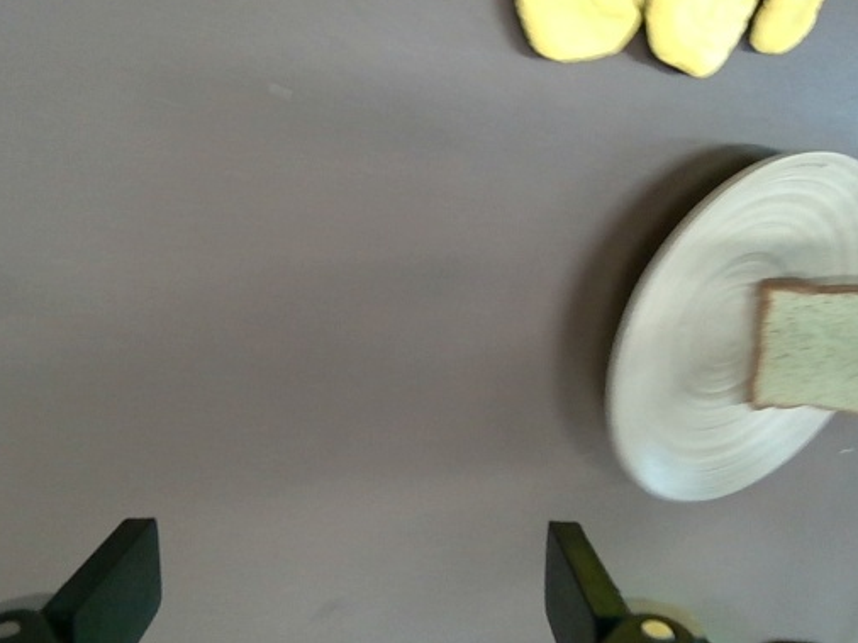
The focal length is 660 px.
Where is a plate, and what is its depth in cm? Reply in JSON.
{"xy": [694, 389], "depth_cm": 54.7}
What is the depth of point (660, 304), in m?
0.49
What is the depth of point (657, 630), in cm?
10.4
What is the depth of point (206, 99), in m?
0.33
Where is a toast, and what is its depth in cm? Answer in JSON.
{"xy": [843, 346], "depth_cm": 49.9}
